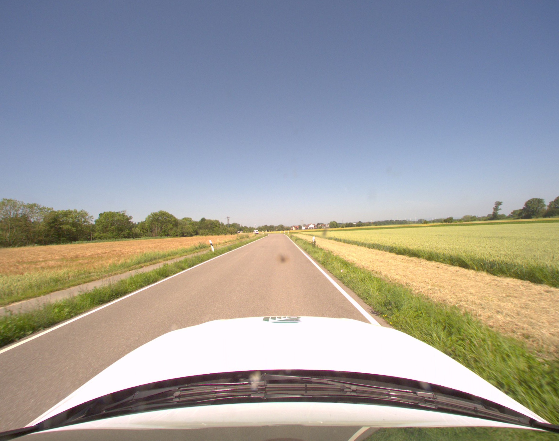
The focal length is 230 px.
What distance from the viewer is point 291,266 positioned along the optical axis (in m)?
9.65

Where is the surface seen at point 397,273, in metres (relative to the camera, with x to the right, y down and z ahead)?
(4.56, 2.04, 8.95)

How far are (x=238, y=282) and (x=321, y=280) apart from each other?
2.44 m

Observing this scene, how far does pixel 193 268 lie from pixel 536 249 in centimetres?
1716

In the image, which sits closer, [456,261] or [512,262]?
[512,262]

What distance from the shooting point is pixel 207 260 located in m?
12.9

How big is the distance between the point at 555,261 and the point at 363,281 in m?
7.47

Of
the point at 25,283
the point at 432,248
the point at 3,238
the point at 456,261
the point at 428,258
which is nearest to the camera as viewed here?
the point at 25,283

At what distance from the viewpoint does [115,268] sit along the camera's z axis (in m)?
12.8

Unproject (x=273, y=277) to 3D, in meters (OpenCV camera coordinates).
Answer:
(-0.19, 1.80, 7.33)

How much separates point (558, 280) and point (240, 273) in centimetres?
964

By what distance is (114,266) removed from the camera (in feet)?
43.2

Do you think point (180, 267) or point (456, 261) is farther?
point (456, 261)

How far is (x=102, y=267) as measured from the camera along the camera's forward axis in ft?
40.7

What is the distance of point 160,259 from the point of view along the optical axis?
16157 millimetres

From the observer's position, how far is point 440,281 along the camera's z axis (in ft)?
24.7

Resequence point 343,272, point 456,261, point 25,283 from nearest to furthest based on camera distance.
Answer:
point 343,272, point 25,283, point 456,261

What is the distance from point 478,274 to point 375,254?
8079mm

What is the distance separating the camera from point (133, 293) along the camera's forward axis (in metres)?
6.26

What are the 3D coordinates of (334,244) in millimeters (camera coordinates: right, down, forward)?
(6342, 2766, 26813)

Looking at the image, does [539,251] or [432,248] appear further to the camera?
[432,248]

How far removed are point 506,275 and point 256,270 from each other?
896 cm

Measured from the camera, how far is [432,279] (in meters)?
7.88
